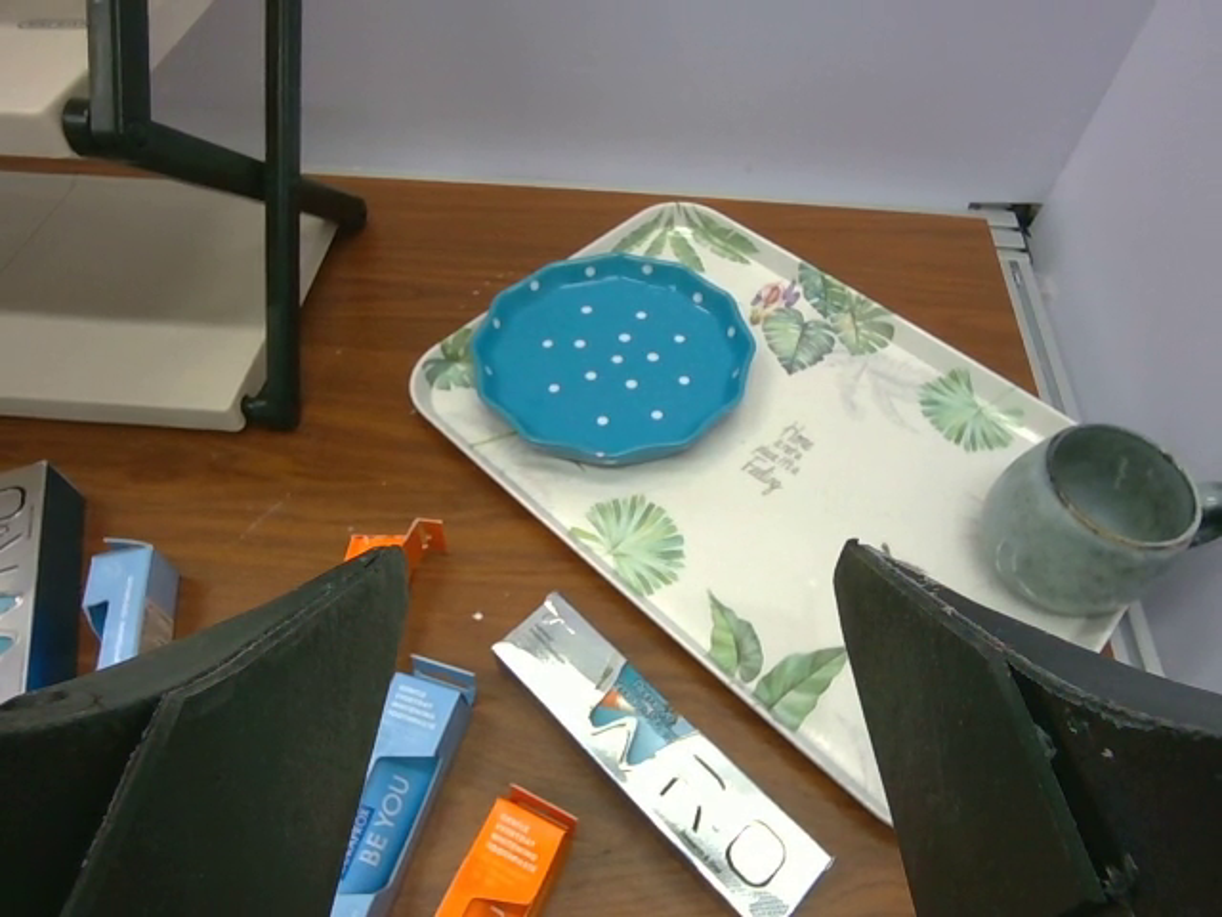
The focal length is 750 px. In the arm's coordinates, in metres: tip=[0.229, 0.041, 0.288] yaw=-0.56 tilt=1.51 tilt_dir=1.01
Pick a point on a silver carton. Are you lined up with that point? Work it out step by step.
Silver carton: at (667, 763)
Going straight down, the gripper lands at: (622, 835)
Offset right in the picture ≈ 0.021 m
Offset up in the picture ≈ 0.025 m
Picture right, in the arm's axes = (cos(yaw), sin(yaw)) = (cos(-0.56), sin(-0.56)) = (0.847, -0.531)
Picture up, in the arm's axes = (-sin(yaw), cos(yaw)) = (0.531, 0.847)
Move = offset right × picture right + offset up × picture up = 0.021 × (0.847, -0.531) + 0.025 × (0.531, 0.847) = (0.031, 0.010) m
Goal = tip + move = (0.229, 0.041) + (0.031, 0.010) = (0.260, 0.051) m
Length of the move = √(0.031² + 0.010²) = 0.033 m
Lined up (within 0.02 m)? 0.033 ≥ 0.02, so no
